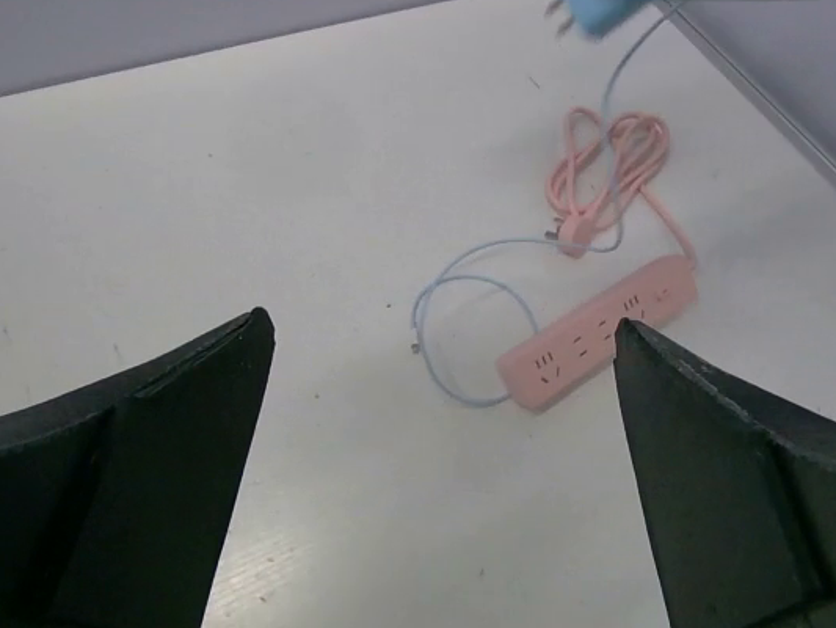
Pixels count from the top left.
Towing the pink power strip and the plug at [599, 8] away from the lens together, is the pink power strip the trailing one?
no
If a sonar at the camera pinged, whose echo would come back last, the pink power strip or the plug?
the pink power strip
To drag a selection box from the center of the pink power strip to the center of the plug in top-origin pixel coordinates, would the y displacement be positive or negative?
negative
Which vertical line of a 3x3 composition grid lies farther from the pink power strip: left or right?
left
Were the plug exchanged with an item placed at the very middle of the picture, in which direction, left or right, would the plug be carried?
left
